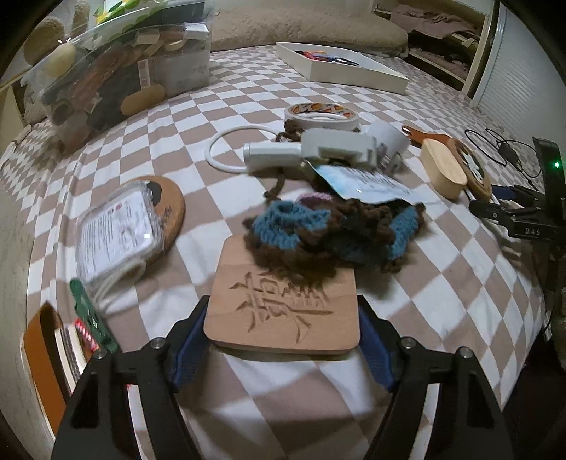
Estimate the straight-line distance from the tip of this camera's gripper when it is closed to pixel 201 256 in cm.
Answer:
5.7

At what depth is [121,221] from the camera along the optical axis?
0.12 m

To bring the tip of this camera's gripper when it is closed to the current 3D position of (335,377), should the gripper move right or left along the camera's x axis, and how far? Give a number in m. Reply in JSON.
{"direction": "right", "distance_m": 0.029}

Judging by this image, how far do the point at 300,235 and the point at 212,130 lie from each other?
0.19 m

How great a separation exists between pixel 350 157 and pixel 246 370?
15.5 cm

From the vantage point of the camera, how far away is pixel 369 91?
0.36 metres

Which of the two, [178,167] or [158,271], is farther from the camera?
[178,167]

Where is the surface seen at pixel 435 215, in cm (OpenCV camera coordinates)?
(14.6, -2.6, 16.6)

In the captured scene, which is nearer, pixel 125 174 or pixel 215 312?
pixel 215 312

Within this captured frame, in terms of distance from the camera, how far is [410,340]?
7.0 centimetres

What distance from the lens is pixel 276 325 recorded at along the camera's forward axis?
0.314 feet

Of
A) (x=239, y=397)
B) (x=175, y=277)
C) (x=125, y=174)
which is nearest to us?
(x=239, y=397)

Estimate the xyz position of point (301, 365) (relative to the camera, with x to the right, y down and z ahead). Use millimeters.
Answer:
(11, 63, 100)

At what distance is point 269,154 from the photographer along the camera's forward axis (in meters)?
0.16

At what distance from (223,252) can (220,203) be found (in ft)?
0.18

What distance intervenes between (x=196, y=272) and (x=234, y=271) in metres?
0.03

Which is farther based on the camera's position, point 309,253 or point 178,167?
point 178,167

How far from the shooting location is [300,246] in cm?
10.6

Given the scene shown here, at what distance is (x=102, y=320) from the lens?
3.91 inches

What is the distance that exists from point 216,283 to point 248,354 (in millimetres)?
41

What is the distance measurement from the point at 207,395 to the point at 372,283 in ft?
0.38

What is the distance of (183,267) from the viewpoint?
0.13 m

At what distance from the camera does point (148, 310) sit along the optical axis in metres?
0.11

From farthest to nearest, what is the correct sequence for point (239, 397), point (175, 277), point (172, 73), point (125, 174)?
point (172, 73)
point (125, 174)
point (175, 277)
point (239, 397)

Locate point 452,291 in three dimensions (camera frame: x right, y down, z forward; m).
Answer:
(0.130, 0.036, 0.124)

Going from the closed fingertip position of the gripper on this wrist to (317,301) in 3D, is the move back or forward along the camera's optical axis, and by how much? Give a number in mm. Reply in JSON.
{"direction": "back", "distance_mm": 27}

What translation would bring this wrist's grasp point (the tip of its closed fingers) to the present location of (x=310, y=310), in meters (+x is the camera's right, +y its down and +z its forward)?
(0.014, -0.002, -0.030)
